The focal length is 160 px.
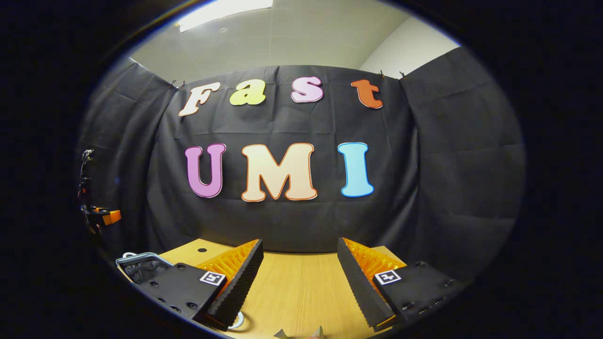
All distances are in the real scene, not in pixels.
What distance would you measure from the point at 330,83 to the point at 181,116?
3.306 ft

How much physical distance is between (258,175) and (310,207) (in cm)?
29.3

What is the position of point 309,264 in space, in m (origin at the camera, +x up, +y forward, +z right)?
(-0.471, 0.568, 0.034)

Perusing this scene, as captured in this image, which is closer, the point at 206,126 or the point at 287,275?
the point at 287,275

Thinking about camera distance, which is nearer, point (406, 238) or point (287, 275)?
point (287, 275)

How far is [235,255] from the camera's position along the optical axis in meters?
0.108

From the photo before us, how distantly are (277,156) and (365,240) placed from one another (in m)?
0.671

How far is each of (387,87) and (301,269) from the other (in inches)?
52.68

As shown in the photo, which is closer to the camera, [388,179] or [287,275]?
[287,275]

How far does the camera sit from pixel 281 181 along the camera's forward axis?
26.72 inches

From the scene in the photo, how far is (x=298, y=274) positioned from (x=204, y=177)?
2.250 feet

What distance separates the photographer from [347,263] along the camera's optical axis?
11.1cm

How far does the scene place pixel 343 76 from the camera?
0.768m

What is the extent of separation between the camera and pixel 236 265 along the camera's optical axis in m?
0.092

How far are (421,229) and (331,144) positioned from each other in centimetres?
81.4

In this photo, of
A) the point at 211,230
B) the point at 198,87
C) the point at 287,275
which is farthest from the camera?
the point at 198,87

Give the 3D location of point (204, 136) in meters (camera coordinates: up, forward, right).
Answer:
(0.231, 0.684, -0.540)

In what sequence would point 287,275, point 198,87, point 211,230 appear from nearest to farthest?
point 287,275
point 211,230
point 198,87

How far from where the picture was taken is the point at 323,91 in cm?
74.8

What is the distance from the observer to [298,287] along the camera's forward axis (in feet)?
1.314

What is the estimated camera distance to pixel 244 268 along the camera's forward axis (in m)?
0.090

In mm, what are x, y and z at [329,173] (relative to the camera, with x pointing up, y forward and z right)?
(0, 698, 130)

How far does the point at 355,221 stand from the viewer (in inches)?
26.61
